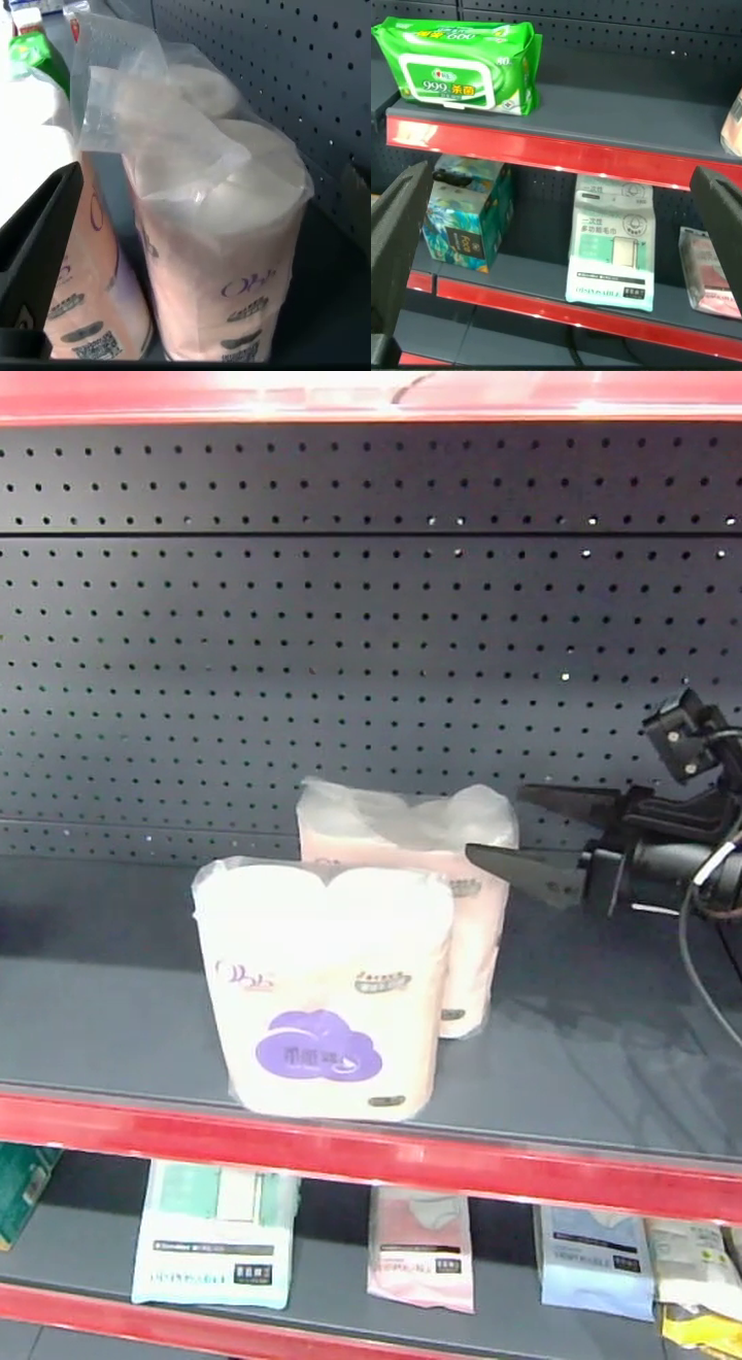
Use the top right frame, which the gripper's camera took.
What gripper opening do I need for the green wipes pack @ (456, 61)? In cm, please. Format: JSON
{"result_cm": 10}
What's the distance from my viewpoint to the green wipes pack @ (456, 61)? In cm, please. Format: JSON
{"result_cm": 38}
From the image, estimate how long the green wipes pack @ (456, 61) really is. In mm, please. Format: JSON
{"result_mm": 177}
